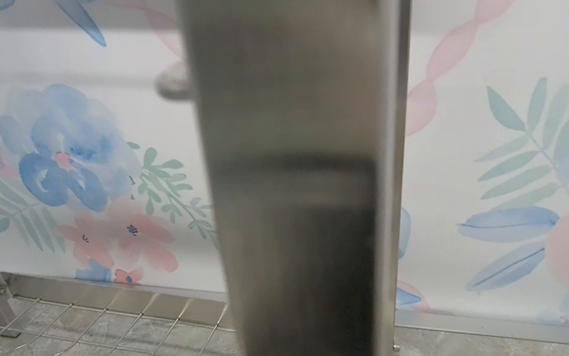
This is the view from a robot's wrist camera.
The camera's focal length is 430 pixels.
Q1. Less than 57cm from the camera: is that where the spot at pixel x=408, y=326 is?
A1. Yep

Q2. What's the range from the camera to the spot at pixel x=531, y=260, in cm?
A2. About 39.9cm

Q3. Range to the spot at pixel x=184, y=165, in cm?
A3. About 45.6cm

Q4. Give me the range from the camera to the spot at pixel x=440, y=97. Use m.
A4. About 0.362m

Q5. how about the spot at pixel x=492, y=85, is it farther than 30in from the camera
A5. Nope

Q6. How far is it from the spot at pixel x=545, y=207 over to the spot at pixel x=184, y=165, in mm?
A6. About 356mm

